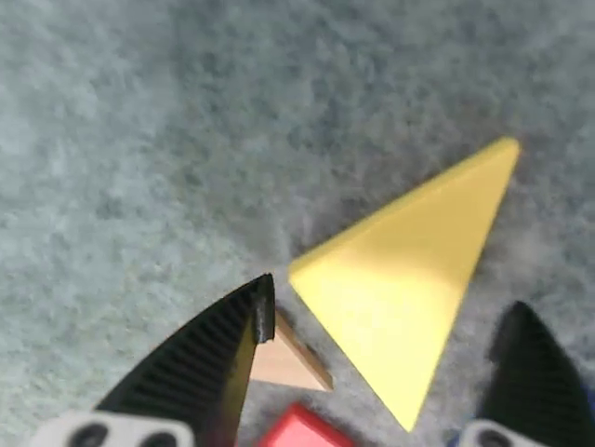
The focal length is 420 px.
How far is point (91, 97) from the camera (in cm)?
12.1
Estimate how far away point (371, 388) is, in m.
0.143
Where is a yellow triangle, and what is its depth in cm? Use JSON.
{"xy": [385, 284], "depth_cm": 11.8}
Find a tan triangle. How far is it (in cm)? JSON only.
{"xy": [284, 362], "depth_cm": 13.8}
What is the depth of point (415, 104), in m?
0.107
